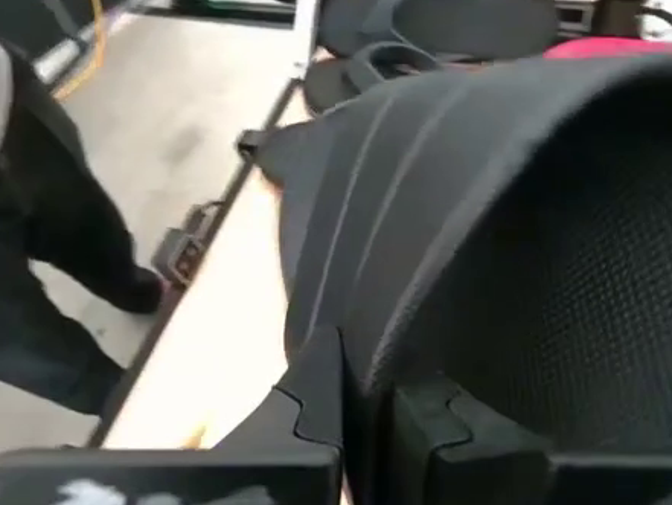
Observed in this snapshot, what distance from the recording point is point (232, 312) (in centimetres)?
50.8

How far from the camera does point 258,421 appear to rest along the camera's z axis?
6.2 centimetres

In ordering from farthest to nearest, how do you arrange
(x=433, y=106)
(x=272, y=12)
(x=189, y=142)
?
(x=189, y=142) → (x=272, y=12) → (x=433, y=106)

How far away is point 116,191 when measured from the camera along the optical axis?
1696 millimetres

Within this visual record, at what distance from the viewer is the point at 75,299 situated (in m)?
1.42

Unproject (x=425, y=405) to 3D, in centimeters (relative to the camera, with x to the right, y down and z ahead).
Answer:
(1.2, 2.1, 6.9)

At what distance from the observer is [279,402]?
0.223 feet

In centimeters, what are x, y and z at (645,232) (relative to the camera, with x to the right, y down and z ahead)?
(7.8, -0.5, 12.9)

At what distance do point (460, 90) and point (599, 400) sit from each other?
3.61 inches

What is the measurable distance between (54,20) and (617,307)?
263.8 cm

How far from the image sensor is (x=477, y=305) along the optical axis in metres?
0.15

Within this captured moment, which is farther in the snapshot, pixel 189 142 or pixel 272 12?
pixel 189 142

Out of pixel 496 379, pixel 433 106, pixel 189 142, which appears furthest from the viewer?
pixel 189 142

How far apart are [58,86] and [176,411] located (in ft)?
7.04

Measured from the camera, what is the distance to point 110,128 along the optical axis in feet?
6.18

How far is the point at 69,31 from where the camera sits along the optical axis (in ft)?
7.13

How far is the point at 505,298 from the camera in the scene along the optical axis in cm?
14.7

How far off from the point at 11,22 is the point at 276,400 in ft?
8.50

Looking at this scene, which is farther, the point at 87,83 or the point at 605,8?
the point at 87,83

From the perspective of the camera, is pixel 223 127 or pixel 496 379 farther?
pixel 223 127

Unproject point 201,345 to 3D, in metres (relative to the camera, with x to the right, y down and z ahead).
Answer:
(-0.138, 0.095, 0.494)

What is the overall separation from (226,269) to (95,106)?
179.8cm

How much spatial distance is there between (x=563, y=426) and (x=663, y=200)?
64mm
